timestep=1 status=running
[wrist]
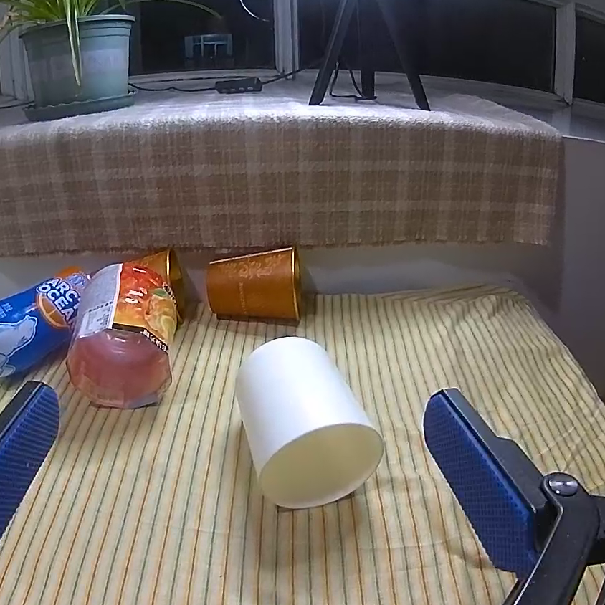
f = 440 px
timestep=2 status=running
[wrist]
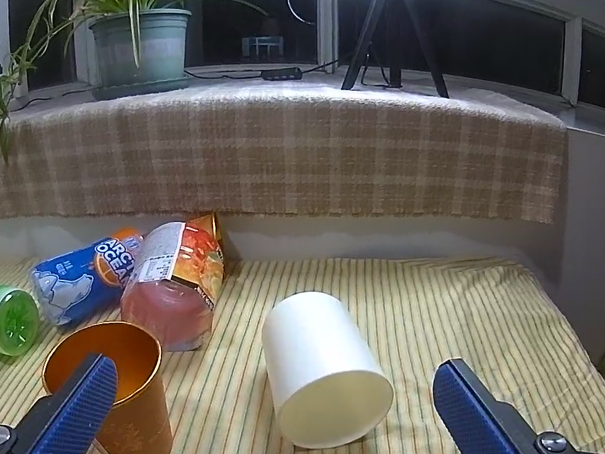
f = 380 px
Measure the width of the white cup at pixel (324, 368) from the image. Probably around 6.9 cm.
